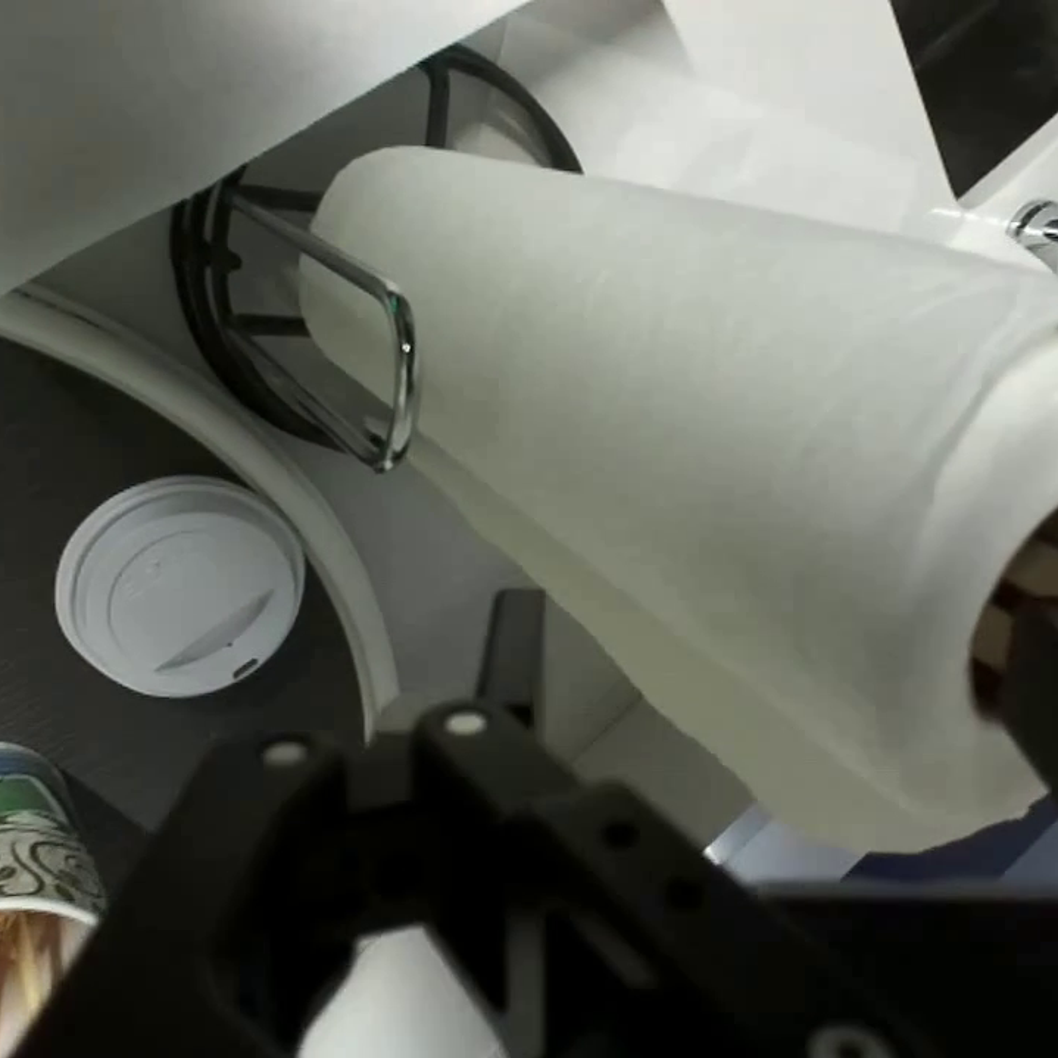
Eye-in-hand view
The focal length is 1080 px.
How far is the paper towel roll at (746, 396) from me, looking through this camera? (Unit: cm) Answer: 20
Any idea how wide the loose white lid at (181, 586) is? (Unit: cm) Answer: 9
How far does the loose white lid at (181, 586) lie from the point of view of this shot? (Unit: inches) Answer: 16
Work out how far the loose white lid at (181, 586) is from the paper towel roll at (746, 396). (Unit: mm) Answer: 284
